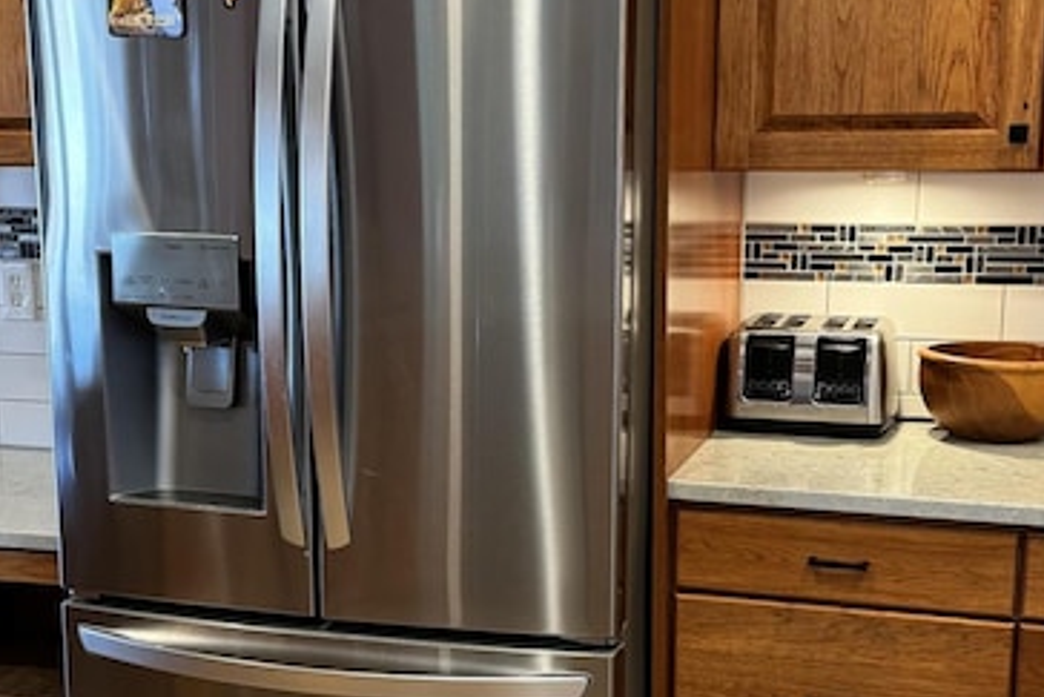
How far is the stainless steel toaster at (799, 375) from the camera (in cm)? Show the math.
Endpoints: (724, 374), (890, 374)
Actual size ≈ 27.1 cm
Apparent size = 890 − 724 = 166 px
Focal length ≈ 1680 px
Distance = focal length × actual size ÷ apparent size = 1680 × 27.1 ÷ 166 = 274.3 cm
